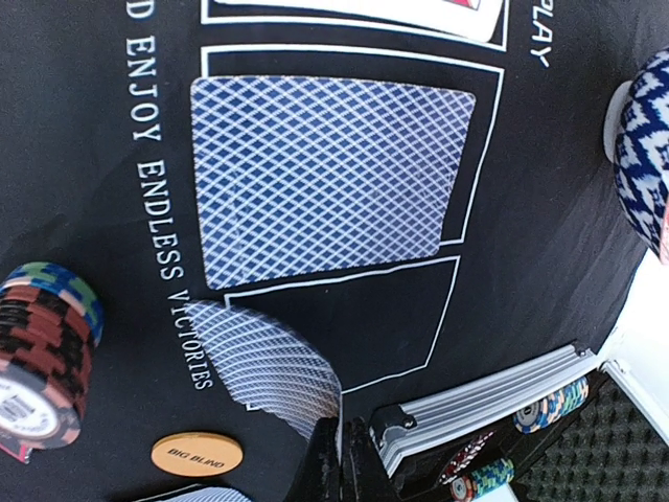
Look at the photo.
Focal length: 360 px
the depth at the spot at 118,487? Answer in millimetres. I'd estimate 159 mm.
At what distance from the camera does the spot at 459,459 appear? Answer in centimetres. About 25.2 cm from the camera.
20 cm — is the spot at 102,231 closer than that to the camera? yes
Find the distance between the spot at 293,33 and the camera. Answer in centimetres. The camera is 8.1 cm from the spot at 293,33.
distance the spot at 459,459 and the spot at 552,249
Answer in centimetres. Straight line: 19.6 cm.
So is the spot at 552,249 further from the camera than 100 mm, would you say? yes
